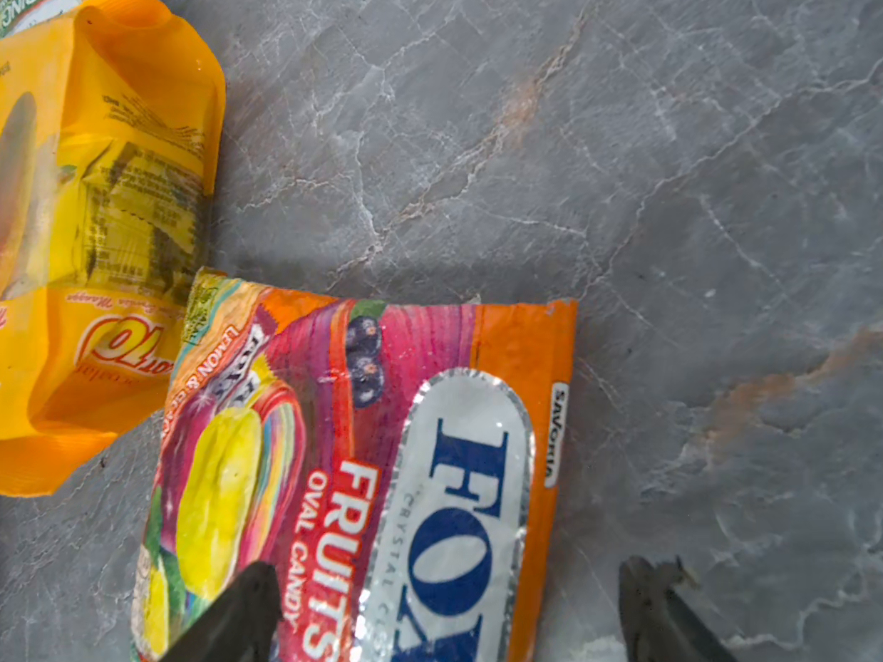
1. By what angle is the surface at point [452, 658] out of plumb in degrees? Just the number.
68
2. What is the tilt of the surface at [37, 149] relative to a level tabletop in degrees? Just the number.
6
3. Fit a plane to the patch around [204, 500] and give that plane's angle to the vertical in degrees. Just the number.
87
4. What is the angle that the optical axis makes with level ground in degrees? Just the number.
62
